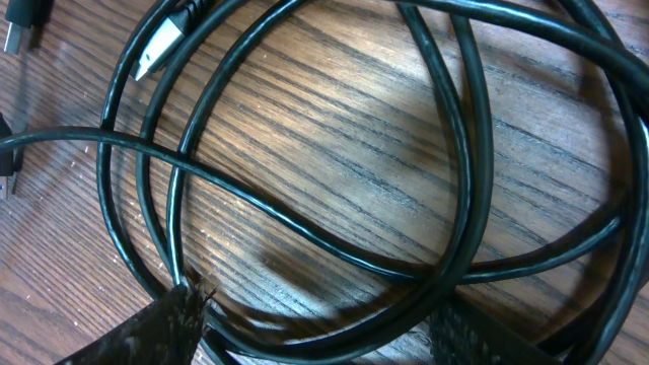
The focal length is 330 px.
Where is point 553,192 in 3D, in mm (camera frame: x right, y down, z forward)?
(60, 3, 85)

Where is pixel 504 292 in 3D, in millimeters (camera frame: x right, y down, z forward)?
(51, 31, 91)

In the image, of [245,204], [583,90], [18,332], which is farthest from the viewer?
[18,332]

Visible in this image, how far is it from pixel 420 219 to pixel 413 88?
0.038m

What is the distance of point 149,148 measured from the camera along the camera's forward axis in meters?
0.121

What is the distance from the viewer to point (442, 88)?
9.1 centimetres

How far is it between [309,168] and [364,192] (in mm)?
19

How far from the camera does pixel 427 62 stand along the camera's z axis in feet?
0.301

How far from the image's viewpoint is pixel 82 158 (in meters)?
0.140

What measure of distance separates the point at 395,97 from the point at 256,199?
0.056 metres

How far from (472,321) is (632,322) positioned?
1.79 inches

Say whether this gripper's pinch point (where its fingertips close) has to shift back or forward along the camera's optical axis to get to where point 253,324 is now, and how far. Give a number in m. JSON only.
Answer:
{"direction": "forward", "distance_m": 0.023}

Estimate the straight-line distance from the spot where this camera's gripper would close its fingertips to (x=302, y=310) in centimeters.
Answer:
2.0

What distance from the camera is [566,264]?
85 millimetres

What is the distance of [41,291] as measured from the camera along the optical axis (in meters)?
0.156

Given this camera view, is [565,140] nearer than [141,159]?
Yes

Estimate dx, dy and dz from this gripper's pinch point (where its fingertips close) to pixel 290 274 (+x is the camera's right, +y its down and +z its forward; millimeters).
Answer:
(-10, -3, 17)

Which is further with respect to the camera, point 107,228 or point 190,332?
point 107,228

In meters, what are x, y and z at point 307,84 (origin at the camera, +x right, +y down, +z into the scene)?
(-0.004, -0.031, 0.105)

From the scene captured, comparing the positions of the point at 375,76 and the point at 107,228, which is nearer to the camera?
the point at 375,76

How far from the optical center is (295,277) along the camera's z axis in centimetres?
11.1

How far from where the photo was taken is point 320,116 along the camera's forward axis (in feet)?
0.342

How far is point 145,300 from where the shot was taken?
13.4cm

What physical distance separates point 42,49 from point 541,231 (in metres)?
0.203

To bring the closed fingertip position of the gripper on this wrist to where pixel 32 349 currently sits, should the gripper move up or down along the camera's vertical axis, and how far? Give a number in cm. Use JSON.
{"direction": "down", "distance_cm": 4.8}

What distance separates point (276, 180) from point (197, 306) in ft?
0.147

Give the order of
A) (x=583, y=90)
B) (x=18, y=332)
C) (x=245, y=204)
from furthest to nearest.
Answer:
(x=18, y=332)
(x=245, y=204)
(x=583, y=90)
